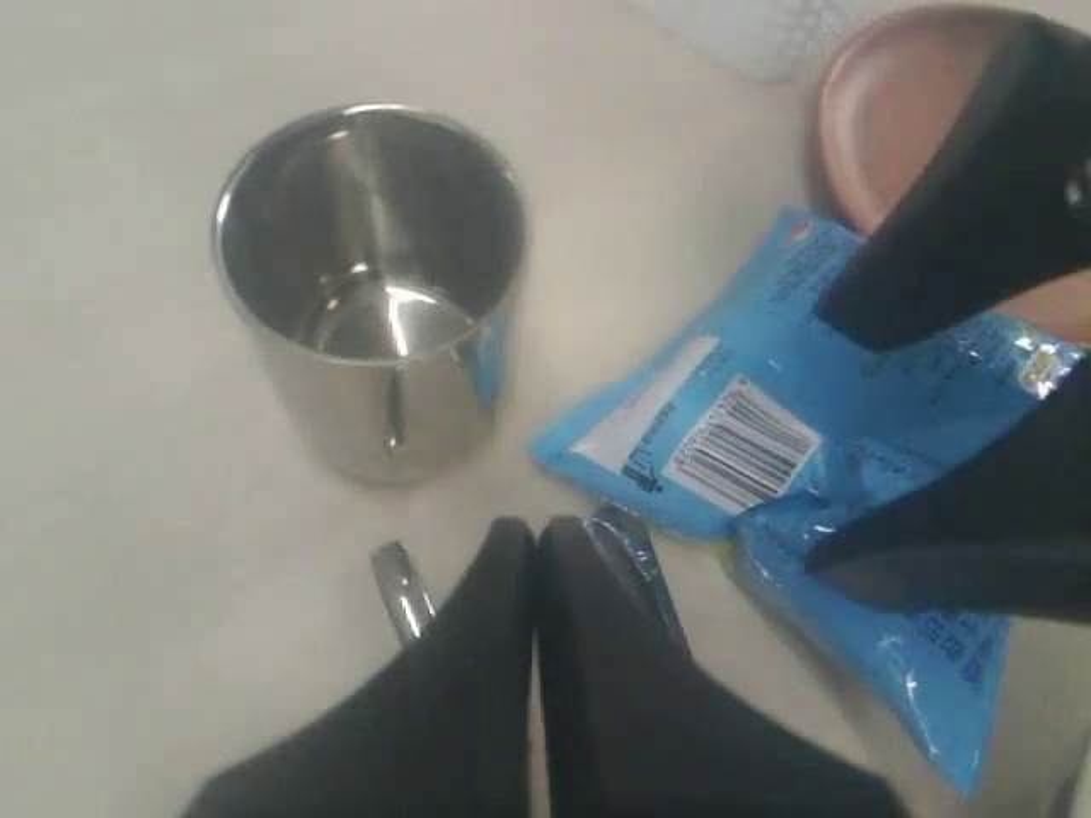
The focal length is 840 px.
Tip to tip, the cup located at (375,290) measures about 0.094 m.
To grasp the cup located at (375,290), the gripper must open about 0.062 m.
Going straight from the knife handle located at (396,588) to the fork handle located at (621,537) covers 0.061 m.
